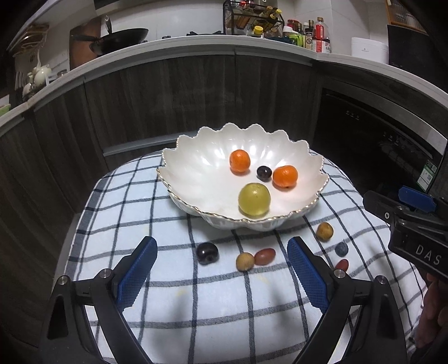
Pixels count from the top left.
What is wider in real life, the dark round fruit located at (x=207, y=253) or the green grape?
the green grape
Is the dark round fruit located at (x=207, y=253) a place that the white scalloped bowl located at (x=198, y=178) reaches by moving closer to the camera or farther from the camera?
closer
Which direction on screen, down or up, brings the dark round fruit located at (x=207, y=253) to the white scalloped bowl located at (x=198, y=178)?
up
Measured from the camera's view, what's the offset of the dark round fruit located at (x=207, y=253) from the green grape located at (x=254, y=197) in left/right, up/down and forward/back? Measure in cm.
left by 6.1 cm / down by 6.5 cm / back by 3.8 cm
